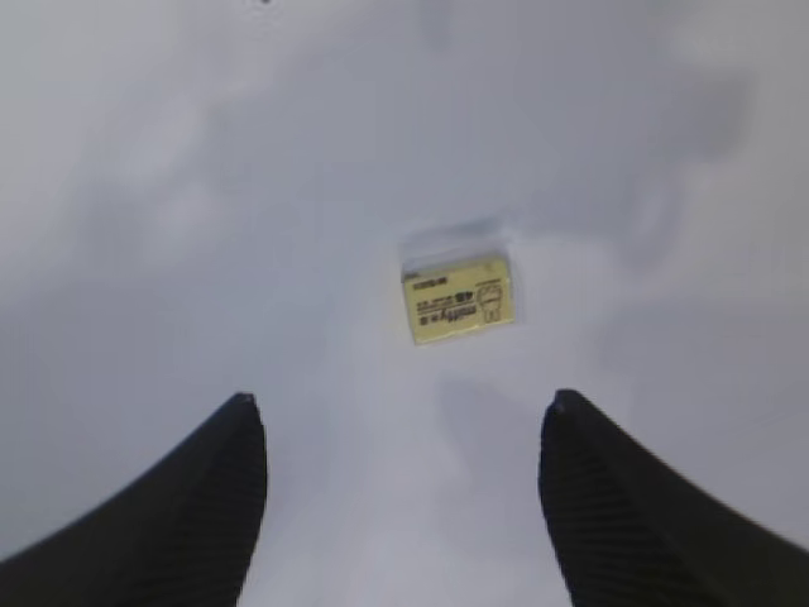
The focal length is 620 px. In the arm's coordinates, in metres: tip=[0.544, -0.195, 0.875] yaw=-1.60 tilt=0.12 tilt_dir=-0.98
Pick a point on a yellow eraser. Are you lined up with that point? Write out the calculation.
Yellow eraser: at (458, 299)
Where the gripper would land: (371, 272)
Error right in the picture ≈ 0.025 m
Error up in the picture ≈ -0.005 m
Picture right, in the arm's axes = (cos(yaw), sin(yaw)) = (cos(-1.60), sin(-1.60)) = (-0.029, -1.000)
Picture up, in the arm's axes = (-sin(yaw), cos(yaw)) = (1.000, -0.029)
Move = error right × picture right + error up × picture up = 0.025 × (-0.029, -1.000) + (-0.005) × (1.000, -0.029) = (-0.006, -0.025) m
Target = tip + move = (0.544, -0.195) + (-0.006, -0.025) = (0.538, -0.220) m
Distance to move = √((-0.006)² + (-0.025)²) = 0.026 m
Lined up (within 0.02 m)? 0.026 ≥ 0.02, so no
